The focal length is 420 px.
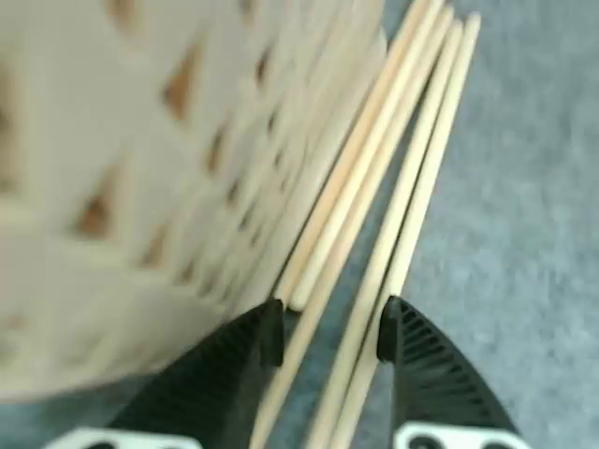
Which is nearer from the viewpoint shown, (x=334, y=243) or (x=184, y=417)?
(x=184, y=417)

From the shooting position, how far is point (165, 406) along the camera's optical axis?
84 millimetres

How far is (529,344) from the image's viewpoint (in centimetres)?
13.4

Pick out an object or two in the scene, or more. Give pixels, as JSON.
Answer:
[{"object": "basket wall", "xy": [132, 179]}]

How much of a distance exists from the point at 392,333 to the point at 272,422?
0.159 feet

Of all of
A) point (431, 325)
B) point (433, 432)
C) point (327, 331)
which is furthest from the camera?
point (327, 331)

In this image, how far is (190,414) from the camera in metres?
0.082

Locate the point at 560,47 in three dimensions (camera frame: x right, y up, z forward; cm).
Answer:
(9.7, 6.9, 16.4)

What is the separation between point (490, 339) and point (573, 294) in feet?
0.105

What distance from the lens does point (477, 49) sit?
16.4cm

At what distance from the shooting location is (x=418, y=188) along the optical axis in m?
0.149

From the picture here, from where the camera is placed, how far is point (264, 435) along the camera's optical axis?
0.126 m

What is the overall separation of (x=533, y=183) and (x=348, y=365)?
0.291 feet

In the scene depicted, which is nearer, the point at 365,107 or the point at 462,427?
the point at 462,427

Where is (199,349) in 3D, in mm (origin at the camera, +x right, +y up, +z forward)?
(-27, -30, 102)

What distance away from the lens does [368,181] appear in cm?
15.1

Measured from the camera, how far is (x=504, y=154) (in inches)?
5.92

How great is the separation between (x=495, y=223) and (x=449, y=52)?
69mm
